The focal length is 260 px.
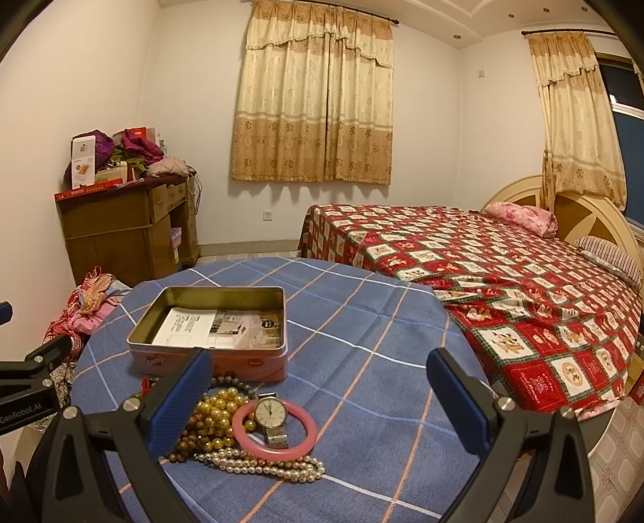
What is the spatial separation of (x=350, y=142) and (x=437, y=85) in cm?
138.0

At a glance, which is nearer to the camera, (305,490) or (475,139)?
(305,490)

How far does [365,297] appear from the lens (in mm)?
455

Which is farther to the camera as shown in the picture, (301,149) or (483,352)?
(301,149)

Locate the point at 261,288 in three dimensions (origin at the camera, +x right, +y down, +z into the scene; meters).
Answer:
(-0.092, 0.042, 0.385)

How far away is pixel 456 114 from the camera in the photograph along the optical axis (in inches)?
92.68

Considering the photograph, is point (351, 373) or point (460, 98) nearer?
point (351, 373)

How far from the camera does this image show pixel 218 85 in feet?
5.68

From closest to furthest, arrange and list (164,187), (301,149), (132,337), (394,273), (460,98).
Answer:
(132,337), (394,273), (164,187), (301,149), (460,98)

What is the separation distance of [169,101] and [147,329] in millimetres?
2318

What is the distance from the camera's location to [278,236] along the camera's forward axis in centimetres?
243.2

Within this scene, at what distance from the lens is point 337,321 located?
389 mm

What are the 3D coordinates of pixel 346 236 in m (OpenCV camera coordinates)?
(0.092, -0.093, 0.957)

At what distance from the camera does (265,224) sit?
2.35 metres

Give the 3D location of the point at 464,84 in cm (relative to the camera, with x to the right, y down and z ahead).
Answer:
(170.3, -214.8, 216.7)

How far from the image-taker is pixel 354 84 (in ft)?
6.47

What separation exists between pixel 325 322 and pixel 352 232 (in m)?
0.61

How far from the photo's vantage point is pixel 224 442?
0.17 meters

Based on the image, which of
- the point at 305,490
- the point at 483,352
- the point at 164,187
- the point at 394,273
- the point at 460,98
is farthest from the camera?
the point at 460,98

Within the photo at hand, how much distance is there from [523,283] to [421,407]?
1.882 ft

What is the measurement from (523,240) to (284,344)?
1.53m

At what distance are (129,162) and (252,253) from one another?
149.8cm

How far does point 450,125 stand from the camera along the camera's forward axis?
2393mm
